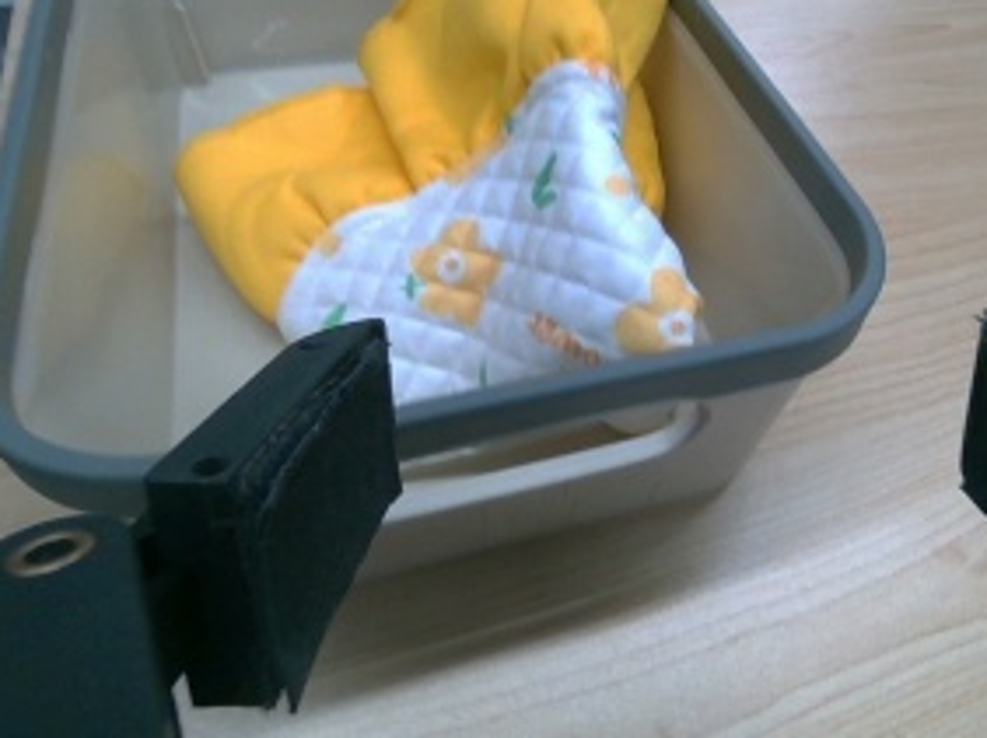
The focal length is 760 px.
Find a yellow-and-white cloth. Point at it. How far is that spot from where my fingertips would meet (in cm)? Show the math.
Where the fingertips would meet: pixel (667, 369), depth ≈ 11.4 cm
Yellow-and-white cloth: pixel (435, 201), depth ≈ 22.9 cm
Ahead = object depth - fingertip depth = 22.9 - 11.4 = 11.5 cm
Right of the fingertips ≈ -6.0 cm
Down from the fingertips ≈ -4.3 cm
Distance = √(ahead² + right² + down²) = √(11.5² + (-6.0)² + (-4.3)²) = 13.7 cm
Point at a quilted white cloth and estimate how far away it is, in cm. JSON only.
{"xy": [516, 271], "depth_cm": 20.5}
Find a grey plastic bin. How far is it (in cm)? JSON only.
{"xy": [197, 12], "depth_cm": 30.8}
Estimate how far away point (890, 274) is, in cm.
30.8
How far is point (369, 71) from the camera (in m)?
0.262
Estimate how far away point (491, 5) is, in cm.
22.9
